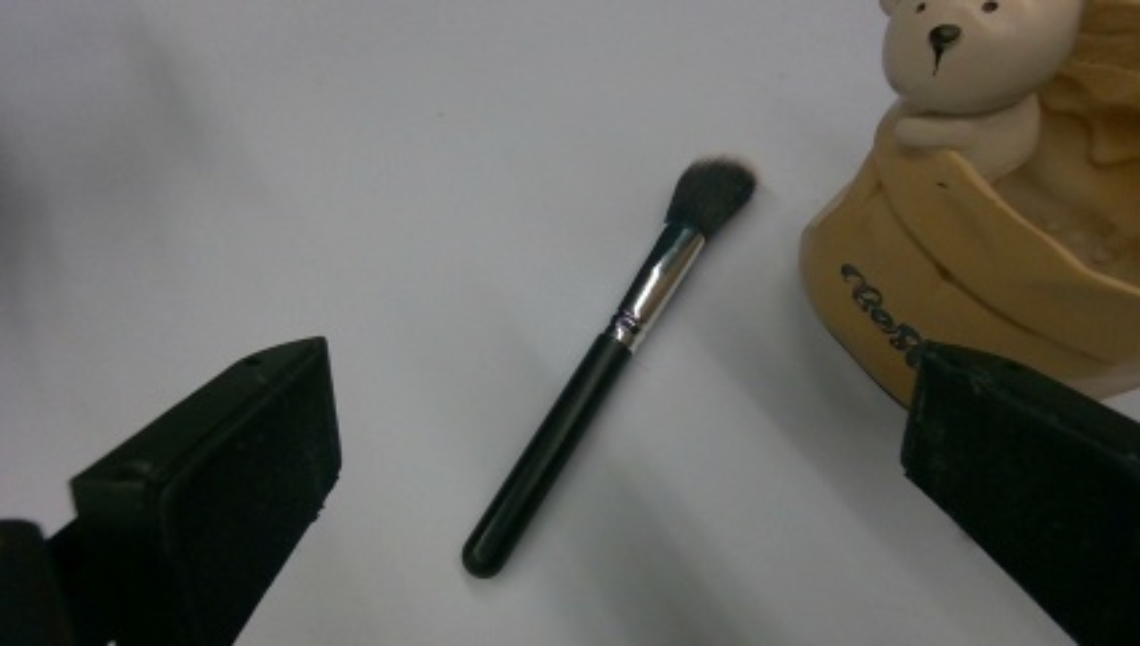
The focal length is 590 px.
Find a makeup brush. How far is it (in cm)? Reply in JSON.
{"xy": [606, 362], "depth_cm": 16.9}
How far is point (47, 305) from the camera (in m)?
0.219
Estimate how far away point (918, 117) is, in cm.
10.9
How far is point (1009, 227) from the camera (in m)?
0.101
